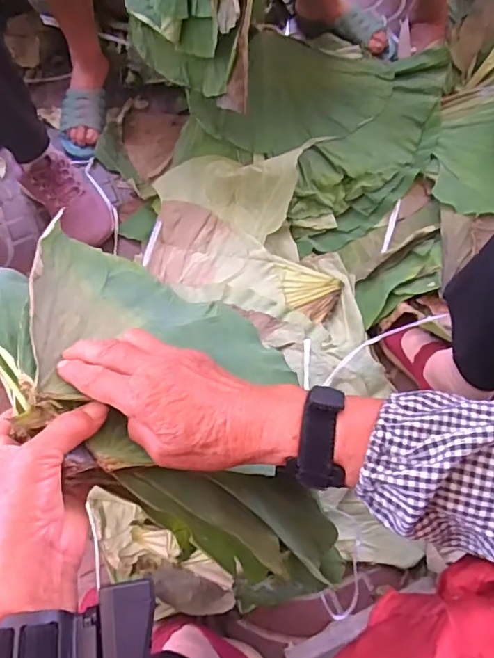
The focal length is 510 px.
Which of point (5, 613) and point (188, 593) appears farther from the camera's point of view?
point (188, 593)

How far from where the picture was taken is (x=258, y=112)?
0.838 meters

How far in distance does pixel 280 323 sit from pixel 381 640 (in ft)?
1.582

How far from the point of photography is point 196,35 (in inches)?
25.44

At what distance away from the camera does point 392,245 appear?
2.614ft

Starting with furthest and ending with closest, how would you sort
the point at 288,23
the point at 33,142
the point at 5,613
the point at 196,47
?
1. the point at 288,23
2. the point at 33,142
3. the point at 196,47
4. the point at 5,613

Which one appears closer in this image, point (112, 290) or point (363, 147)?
point (112, 290)

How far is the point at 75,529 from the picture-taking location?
32.3cm

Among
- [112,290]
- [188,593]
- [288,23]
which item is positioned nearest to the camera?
[112,290]

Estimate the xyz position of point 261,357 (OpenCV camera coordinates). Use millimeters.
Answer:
(16, 32, 565)

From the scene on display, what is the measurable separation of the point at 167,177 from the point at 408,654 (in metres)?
0.777

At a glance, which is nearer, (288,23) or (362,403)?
(362,403)

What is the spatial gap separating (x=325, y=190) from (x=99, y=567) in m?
0.646

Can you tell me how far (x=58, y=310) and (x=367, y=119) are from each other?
2.263ft

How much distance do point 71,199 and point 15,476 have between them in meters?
0.645

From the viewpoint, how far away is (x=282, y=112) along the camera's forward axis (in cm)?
85.4

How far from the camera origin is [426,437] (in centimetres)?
29.1

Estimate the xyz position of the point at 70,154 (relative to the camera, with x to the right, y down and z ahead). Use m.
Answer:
(-0.329, -0.325, 0.957)

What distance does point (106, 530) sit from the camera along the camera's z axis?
693 millimetres

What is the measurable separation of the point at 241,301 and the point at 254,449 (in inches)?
19.02

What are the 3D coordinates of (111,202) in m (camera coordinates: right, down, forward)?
(-0.245, -0.230, 0.927)

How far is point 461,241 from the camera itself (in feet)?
2.514

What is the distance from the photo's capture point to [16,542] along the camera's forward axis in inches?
11.32
